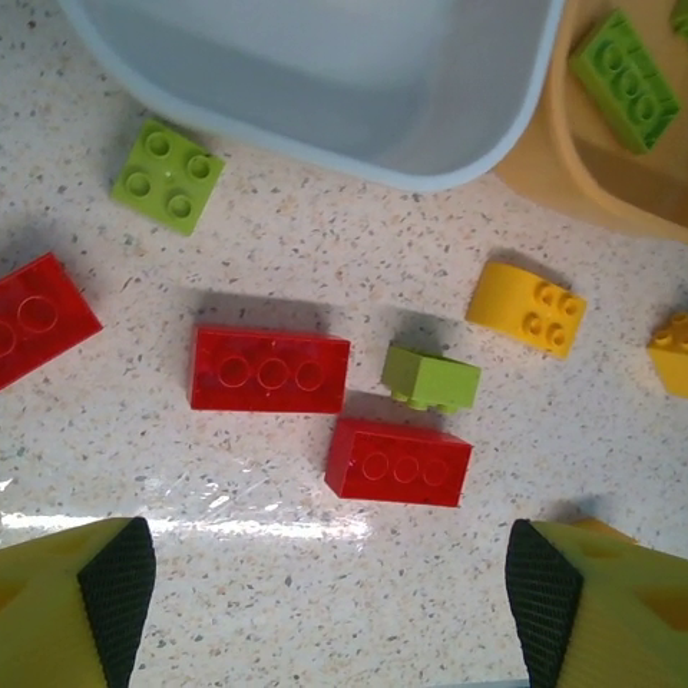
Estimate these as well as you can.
Operator: What is the separation between the fingertips and the red three-stud brick?
A. 16.4 centimetres B. 11.2 centimetres
Robot: A
Operator: I need to know whether the white tray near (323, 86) is less than 9 centimetres from the hand's fingertips.
A. No B. Yes
Robot: A
